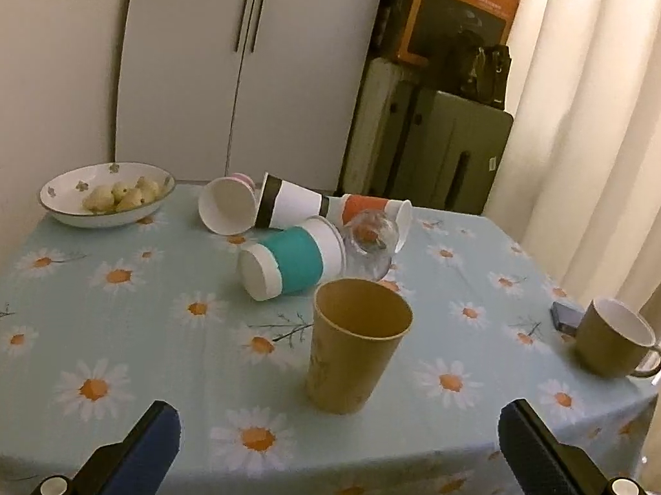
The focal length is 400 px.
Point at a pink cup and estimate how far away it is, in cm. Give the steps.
Location: (227, 202)
Edges: (223, 177), (233, 235)
Size in the image = √((233 − 223)² + (235 − 177)²) = 59 px
Actual size ≈ 7.4 cm
Depth = focal length × actual size / size in the image = 400 × 7.4 / 59 = 50.2 cm
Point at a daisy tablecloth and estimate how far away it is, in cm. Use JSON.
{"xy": [133, 328], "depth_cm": 32.2}
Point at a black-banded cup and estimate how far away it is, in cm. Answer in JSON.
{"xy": [289, 202], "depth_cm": 49.9}
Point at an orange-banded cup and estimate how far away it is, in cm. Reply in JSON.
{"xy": [364, 201], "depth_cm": 53.6}
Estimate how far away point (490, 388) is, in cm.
35.9
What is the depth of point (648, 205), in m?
0.778
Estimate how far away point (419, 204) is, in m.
1.345
